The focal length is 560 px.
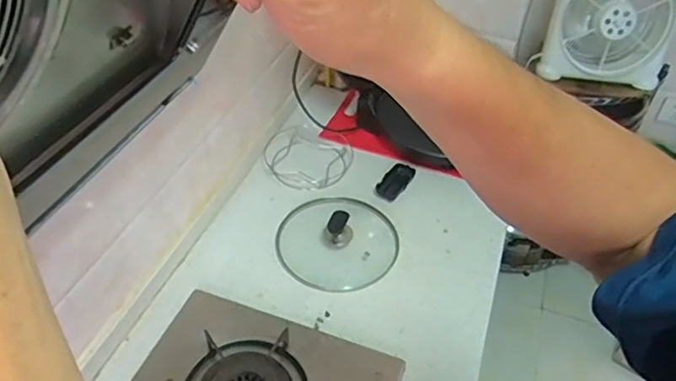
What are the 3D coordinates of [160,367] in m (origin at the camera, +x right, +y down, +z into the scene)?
(-0.279, 0.278, 0.882)

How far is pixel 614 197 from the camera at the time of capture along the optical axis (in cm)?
32.7

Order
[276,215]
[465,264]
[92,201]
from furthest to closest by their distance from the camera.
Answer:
[276,215], [465,264], [92,201]

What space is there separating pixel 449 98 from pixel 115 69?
1.552 feet

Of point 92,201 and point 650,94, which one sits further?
point 650,94

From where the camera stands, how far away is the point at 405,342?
945 mm

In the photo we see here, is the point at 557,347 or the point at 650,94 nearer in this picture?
the point at 650,94

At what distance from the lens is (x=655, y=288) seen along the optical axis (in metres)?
0.31

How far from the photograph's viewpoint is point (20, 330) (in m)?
0.23

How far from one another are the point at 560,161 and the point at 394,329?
2.315 ft

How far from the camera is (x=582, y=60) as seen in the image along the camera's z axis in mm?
1385

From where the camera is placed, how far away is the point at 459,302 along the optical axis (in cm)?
99.0

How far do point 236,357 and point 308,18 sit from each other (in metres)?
0.78

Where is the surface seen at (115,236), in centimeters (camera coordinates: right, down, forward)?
(-34.7, 7.1, 87.2)

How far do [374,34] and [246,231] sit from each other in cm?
93.1

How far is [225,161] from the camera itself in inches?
45.11

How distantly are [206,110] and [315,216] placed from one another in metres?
0.30

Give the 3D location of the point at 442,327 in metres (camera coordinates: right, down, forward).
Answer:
(0.179, 0.235, 0.963)

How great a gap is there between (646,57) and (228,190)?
3.351 ft

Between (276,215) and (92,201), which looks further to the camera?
(276,215)

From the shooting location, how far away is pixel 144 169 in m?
0.91

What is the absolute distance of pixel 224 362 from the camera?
2.930 ft

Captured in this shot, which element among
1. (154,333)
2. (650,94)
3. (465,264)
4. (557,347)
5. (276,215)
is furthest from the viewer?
(557,347)
